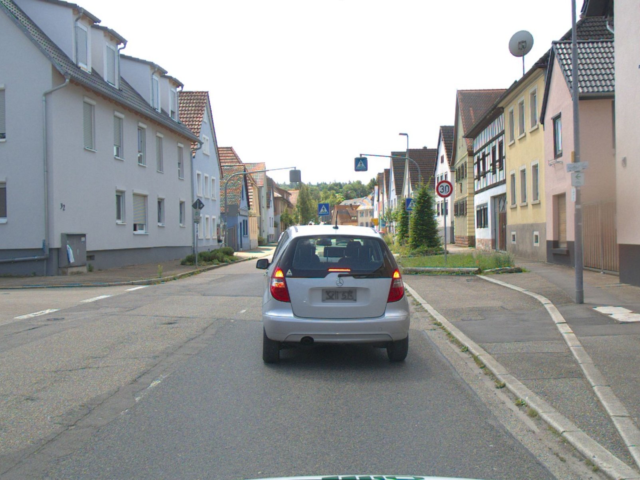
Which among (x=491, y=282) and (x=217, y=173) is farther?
(x=217, y=173)

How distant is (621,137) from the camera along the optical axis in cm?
1478

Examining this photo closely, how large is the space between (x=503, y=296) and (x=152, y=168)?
70.0 ft

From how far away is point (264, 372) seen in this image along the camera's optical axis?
23.5 ft

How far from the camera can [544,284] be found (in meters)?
15.5

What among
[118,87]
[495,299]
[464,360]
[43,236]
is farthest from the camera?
[118,87]

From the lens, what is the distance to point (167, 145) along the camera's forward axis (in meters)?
33.4

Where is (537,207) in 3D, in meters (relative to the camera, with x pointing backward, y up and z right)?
(-26.06, 1.28, 8.87)

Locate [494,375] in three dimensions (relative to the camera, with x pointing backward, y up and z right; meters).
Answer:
(-7.01, -1.41, 1.90)

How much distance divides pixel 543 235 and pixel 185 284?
14093 mm

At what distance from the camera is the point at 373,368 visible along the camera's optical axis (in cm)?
734

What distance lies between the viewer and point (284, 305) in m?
7.29

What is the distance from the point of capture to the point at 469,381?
6.72 m

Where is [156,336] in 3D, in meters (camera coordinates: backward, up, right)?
(-9.56, -1.35, -2.41)

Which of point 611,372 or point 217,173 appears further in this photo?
point 217,173

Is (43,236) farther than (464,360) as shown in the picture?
Yes

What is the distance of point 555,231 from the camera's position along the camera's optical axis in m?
22.9

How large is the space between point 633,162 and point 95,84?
62.1 ft

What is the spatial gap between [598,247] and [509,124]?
1339 centimetres

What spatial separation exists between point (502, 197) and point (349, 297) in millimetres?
28220

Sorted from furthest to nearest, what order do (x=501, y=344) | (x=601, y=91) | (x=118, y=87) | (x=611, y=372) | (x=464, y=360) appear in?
(x=118, y=87)
(x=601, y=91)
(x=501, y=344)
(x=464, y=360)
(x=611, y=372)

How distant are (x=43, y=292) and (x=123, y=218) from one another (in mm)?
10328

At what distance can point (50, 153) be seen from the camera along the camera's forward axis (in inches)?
860
